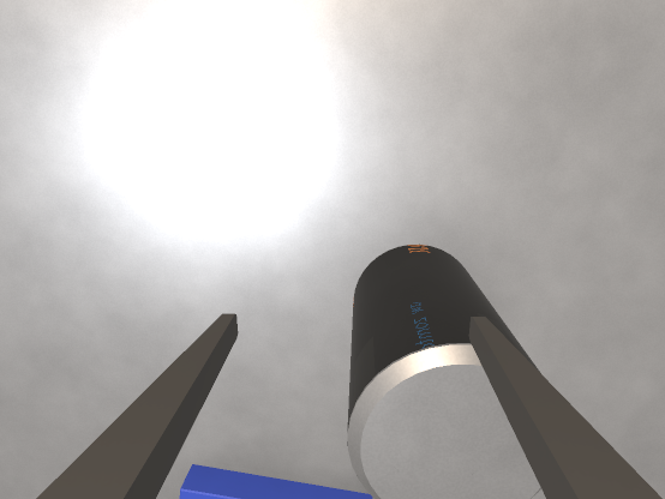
How far is the can at (430, 396) from me, looking through this camera (m)? No need to be exact. Just the number.
Answer:
0.13
How far is pixel (424, 300) from me, looking through this camera (m)? No need to be exact. Just the number.
Answer:
0.16
How far is pixel (276, 372) from me, looking through this camera (m)? No need to be exact. Just the number.
Answer:
0.27
How far is pixel (25, 148) from me, looking through this camera (m)? No need to be exact. Just the number.
Answer:
0.24
How far is pixel (498, 104) from me, looking through this camera (m)? No need to be exact. Just the number.
Answer:
0.22
